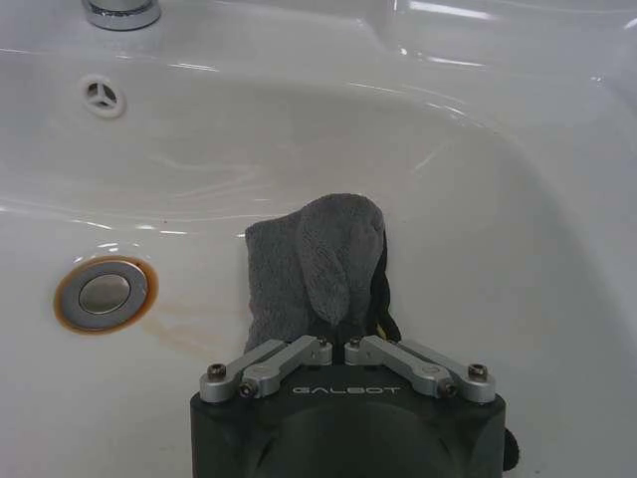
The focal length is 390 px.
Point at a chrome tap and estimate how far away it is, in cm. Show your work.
Pixel: (106, 19)
Endpoints: (87, 15), (159, 15)
Apparent size = 159 - 87 = 72 px
Real size ≈ 4.6 cm
Depth = focal length * real size / apparent size = 390 * 4.6 / 72 = 24.9 cm
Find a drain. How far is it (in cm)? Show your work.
Pixel: (109, 291)
Endpoints: (56, 294), (154, 294)
Apparent size = 154 - 56 = 98 px
Real size ≈ 6.7 cm
Depth = focal length * real size / apparent size = 390 * 6.7 / 98 = 26.7 cm
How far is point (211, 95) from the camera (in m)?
0.252
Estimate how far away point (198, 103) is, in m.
0.254
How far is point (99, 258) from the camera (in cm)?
28.4
